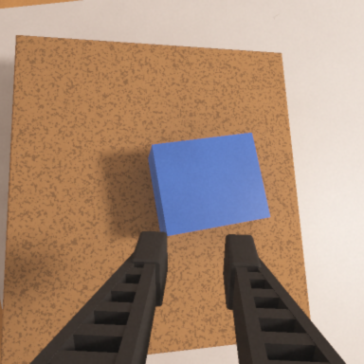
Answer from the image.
> The block near column 206, row 183 — depth?
[1] 13.6 centimetres
[2] 26.9 centimetres
[3] 53.0 centimetres
[1]
> Of point column 259, row 35 and point column 64, row 313, which is a longer way from the camera?
[1] point column 64, row 313
[2] point column 259, row 35
[2]
> Next: point column 347, row 322 or point column 192, row 326, which is closer to the camera?
[1] point column 347, row 322
[2] point column 192, row 326
[2]
> So is the box near column 108, row 189 further from the camera than 10 centimetres, would you say?
[1] Yes
[2] No
[1]
> Taking 30 centimetres as the threshold, is point column 54, row 311 beyond it from the camera?
[1] No
[2] Yes
[1]
> i need the depth for point column 131, row 191
[1] 6.9 centimetres
[2] 15.4 centimetres
[3] 10.3 centimetres
[4] 23.1 centimetres
[2]
